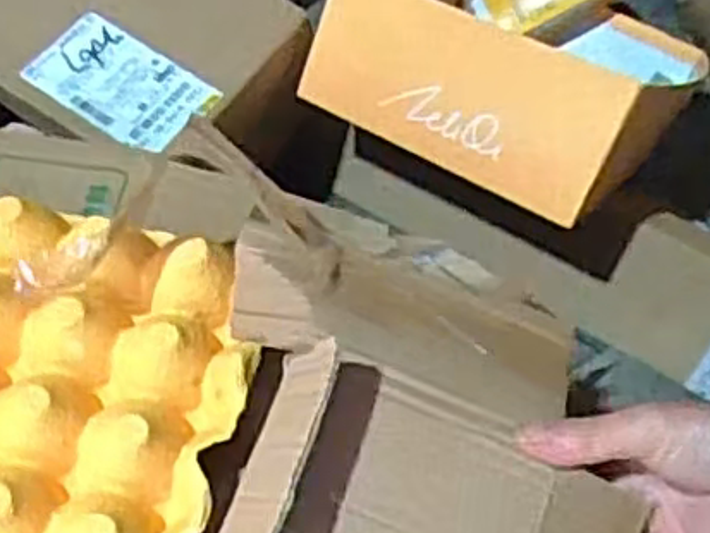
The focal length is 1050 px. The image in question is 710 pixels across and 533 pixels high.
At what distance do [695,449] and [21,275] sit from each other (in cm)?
34.3

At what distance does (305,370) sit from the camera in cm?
47.6

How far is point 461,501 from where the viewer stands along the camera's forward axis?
0.481 metres

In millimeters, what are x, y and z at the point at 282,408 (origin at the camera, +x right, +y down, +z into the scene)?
(-33, 64, 474)

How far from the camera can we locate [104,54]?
0.754 m

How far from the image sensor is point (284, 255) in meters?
0.543

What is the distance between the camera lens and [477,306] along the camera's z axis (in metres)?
0.567

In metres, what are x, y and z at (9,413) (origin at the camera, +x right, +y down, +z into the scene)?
(-0.173, 0.074, 0.511)

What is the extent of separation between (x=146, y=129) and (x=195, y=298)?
0.213m

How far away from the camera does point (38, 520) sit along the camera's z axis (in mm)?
489

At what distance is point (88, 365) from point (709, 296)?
516 millimetres

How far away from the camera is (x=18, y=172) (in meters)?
0.631

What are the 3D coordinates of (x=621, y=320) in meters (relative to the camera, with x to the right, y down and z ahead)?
(0.211, 0.043, 0.864)

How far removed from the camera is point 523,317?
1.871 ft

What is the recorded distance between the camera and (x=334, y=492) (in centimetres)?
47.3

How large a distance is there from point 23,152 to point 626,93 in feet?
1.269
